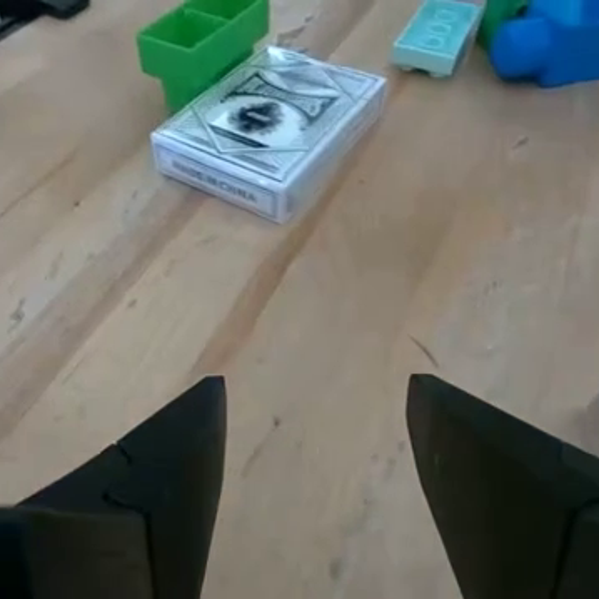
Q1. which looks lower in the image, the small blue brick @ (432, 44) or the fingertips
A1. The fingertips.

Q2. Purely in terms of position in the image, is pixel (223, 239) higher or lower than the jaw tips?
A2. Higher.

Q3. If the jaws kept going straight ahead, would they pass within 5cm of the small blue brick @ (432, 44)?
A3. No.

